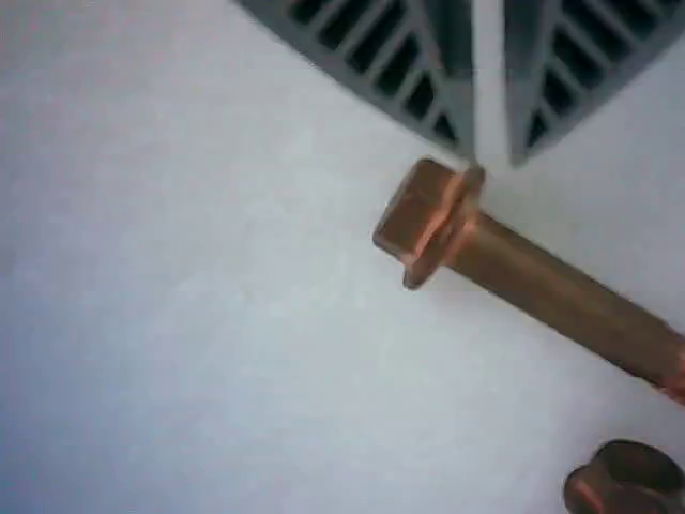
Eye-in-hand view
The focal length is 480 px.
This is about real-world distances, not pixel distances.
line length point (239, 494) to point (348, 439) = 38 millimeters
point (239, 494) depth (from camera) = 154 millimeters
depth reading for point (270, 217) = 186 millimeters
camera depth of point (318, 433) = 159 millimeters
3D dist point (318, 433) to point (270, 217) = 80 millimeters
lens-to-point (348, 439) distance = 159 millimeters
